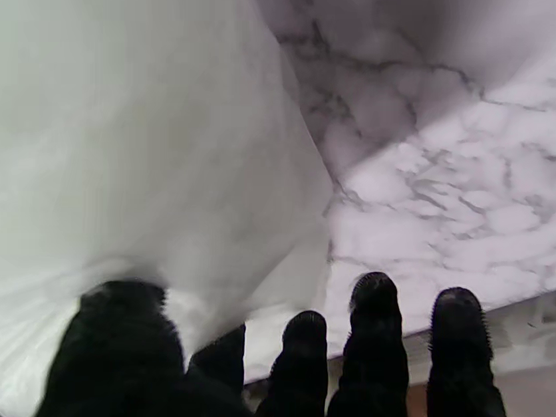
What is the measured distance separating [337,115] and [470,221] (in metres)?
0.147

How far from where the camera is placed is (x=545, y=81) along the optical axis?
16.4 centimetres

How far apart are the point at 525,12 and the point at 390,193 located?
10.9 centimetres

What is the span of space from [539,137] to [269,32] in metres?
0.155

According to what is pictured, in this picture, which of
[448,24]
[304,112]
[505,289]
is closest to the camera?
[448,24]

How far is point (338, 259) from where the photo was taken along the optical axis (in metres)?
0.284

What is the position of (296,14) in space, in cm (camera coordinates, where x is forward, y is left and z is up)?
(13.5, -0.7, 6.9)

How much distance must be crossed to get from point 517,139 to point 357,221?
10.1cm

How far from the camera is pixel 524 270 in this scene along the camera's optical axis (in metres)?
0.327

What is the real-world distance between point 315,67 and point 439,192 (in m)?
0.122

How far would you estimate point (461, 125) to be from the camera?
182 millimetres

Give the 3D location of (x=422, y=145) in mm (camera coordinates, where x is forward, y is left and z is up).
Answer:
(192, -76, 33)

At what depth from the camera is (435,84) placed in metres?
0.162

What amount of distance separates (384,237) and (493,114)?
0.367 feet

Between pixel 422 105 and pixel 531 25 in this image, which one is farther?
pixel 422 105

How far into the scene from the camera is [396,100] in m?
0.168

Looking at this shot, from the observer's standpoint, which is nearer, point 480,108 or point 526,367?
point 480,108

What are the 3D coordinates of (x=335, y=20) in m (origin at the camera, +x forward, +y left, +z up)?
(0.138, -0.021, 0.069)

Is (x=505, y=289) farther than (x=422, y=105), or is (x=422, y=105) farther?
(x=505, y=289)

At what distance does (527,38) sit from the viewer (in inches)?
5.84

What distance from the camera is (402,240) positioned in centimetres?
26.8

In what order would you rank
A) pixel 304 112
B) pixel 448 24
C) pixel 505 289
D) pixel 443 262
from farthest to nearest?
1. pixel 505 289
2. pixel 443 262
3. pixel 304 112
4. pixel 448 24

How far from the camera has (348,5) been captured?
13.4cm
